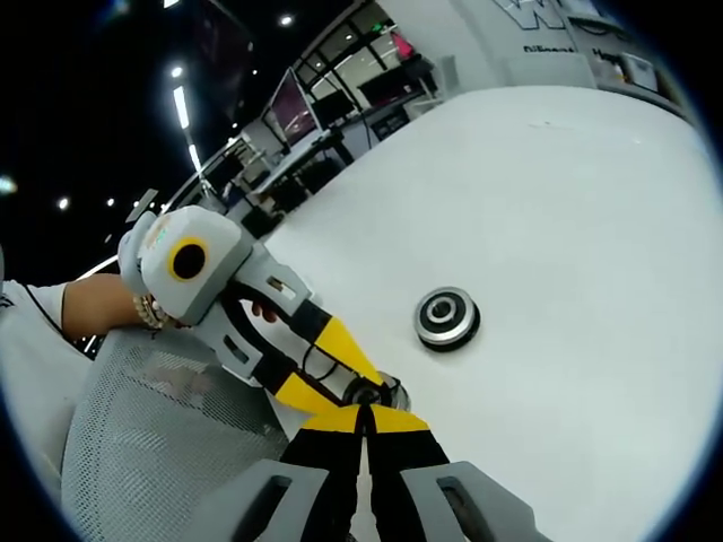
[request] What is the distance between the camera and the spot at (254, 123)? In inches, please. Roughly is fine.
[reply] Around 149 inches.
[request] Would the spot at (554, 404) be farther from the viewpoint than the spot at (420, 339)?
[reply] No.
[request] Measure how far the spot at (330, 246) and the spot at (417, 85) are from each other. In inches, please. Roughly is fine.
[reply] Around 95 inches.
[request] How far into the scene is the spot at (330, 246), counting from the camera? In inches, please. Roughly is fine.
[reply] Around 13 inches.
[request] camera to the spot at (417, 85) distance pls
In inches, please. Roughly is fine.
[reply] Around 66 inches.
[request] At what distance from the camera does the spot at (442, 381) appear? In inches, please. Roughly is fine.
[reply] Around 5 inches.
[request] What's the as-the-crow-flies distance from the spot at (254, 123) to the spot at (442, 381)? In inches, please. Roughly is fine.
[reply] Around 220 inches.
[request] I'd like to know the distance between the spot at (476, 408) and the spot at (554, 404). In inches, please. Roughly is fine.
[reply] Around 2 inches.
